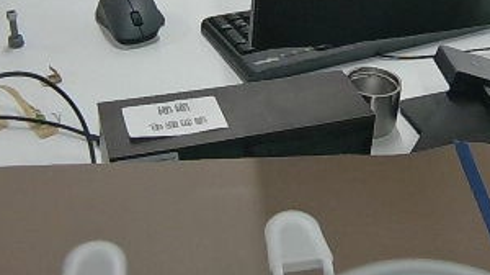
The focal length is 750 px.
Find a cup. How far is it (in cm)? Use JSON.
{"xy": [378, 85], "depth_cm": 76.1}
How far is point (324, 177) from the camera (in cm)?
52.3
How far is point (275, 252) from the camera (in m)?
0.245
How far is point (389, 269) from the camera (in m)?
0.163
